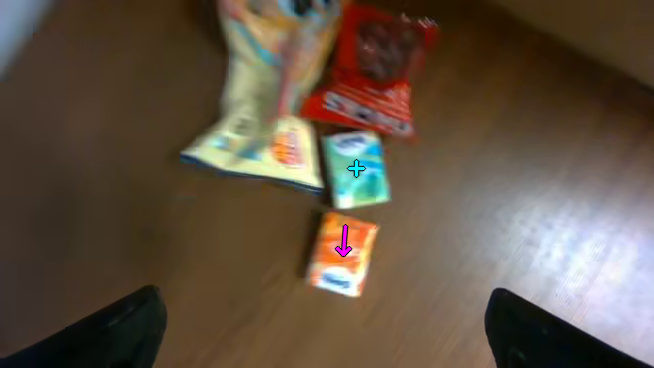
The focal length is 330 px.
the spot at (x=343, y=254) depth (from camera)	0.332 m.
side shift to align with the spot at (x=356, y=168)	Right: 0.031 m.
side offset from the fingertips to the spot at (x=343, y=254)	Right: 0.018 m.
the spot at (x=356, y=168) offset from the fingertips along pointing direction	0.239 m.
